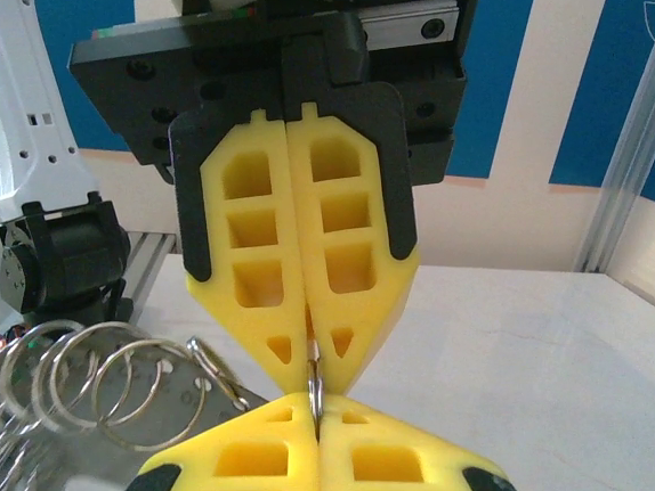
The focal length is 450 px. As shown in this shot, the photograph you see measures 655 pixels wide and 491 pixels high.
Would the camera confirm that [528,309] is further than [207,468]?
Yes

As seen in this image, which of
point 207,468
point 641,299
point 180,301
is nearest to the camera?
point 207,468

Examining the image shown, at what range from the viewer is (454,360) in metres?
0.473

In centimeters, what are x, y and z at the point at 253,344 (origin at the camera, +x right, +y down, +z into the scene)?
(-1.6, 2.1, 9.5)

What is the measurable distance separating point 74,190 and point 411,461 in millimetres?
350

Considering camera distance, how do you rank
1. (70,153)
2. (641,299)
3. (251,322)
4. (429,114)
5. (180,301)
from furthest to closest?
1. (641,299)
2. (180,301)
3. (70,153)
4. (429,114)
5. (251,322)

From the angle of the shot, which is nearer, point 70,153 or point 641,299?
point 70,153

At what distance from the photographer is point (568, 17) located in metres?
0.654

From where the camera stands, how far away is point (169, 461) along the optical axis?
0.063 metres

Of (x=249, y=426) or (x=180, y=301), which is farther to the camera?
(x=180, y=301)

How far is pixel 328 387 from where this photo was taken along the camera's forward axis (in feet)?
0.308

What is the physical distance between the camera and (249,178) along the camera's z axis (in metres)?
0.106

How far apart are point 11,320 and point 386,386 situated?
0.387 m

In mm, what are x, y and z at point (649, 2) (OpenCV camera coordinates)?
(460, -347, 660)

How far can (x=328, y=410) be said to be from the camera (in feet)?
0.265

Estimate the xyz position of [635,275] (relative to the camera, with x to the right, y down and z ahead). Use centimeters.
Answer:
(49.9, 4.9, 73.6)

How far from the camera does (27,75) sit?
0.319 m

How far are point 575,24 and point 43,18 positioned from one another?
73.4 cm

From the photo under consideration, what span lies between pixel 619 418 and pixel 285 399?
454 mm

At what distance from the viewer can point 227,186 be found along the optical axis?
0.333 ft

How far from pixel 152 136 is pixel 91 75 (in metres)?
0.024

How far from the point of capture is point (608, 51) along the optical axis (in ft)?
2.232

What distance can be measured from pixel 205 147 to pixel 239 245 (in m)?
0.023
